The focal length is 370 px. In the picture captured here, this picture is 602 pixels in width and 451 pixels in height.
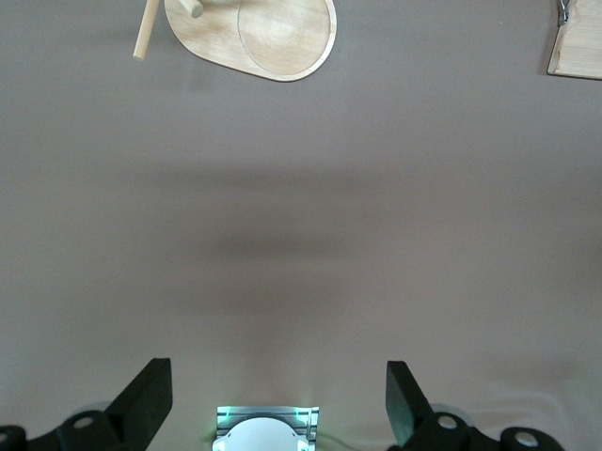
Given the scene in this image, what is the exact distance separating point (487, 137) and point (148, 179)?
0.505 meters

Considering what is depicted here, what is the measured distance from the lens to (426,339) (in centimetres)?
65.8

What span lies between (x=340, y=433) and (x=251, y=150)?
57.6 cm

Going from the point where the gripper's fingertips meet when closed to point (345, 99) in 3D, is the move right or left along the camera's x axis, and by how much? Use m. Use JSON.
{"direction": "right", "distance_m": 0.069}

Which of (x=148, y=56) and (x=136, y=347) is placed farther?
(x=136, y=347)

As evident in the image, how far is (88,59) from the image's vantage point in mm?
468

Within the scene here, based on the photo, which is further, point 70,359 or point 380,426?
point 380,426

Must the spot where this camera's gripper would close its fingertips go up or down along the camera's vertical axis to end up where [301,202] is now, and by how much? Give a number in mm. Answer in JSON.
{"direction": "up", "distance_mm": 103}

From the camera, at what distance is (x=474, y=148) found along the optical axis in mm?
546

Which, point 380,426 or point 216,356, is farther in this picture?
point 380,426

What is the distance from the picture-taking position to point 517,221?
1.943 feet

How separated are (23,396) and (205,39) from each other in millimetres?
674

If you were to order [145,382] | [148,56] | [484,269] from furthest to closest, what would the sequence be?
[484,269], [148,56], [145,382]

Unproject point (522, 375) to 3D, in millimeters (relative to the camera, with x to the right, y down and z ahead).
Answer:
(426, 285, 704)

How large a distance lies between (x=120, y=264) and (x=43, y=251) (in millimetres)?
113

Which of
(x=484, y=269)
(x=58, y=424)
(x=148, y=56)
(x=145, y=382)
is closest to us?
(x=145, y=382)

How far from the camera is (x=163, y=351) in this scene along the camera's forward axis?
24.65 inches

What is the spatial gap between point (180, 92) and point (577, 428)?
0.999m

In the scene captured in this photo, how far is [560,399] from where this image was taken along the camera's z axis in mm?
734

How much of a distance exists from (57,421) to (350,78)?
0.777m

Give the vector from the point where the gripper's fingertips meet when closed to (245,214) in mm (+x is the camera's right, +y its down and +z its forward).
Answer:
(-79, -85, 390)

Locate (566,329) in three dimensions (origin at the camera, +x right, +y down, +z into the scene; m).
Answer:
(0.491, 0.187, 0.675)

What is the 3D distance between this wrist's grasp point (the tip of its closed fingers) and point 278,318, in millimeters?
465

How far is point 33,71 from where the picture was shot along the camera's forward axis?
46.8 centimetres

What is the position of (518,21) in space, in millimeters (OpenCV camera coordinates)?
(291, -283, 490)

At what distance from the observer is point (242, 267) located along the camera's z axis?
0.583 m

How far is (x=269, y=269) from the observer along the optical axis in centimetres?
58.8
